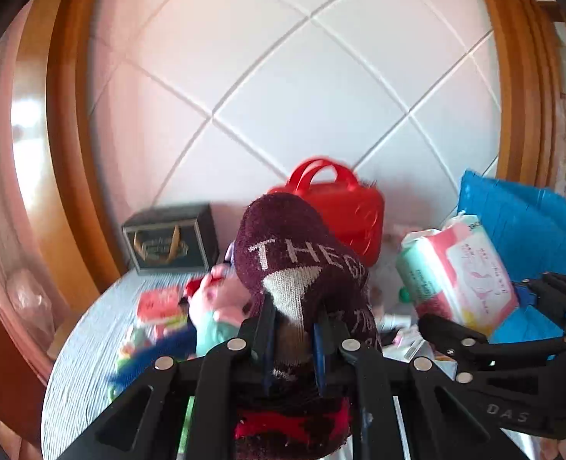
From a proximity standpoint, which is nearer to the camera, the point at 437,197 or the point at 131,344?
the point at 131,344

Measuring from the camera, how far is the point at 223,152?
0.627 metres

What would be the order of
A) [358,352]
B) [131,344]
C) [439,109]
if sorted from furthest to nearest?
1. [439,109]
2. [131,344]
3. [358,352]

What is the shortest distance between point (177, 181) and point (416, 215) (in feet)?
2.492

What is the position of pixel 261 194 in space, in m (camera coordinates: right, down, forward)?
(-0.063, -0.102, 0.675)

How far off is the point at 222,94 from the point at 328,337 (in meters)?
0.654

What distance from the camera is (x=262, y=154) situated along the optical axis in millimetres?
627

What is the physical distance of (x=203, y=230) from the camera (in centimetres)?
63.0

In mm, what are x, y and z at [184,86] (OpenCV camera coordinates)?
(-283, -412, 544)

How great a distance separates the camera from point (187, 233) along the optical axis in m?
0.607

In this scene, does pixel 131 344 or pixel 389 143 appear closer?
pixel 131 344

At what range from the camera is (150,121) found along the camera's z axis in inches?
23.18

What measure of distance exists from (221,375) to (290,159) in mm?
619

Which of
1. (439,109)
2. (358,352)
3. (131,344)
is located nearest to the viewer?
(358,352)

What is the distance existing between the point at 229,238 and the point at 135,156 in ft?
1.389

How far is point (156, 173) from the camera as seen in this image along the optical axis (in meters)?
0.659

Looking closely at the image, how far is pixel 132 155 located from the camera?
0.634m

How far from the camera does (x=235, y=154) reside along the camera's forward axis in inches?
24.75

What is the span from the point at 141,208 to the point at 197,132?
33.4 centimetres

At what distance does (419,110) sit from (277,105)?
1.325ft

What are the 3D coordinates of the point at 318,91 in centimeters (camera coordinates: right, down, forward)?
(8.9, -36.5, 54.4)

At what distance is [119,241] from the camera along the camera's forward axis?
2.370 feet

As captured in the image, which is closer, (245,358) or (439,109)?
(245,358)
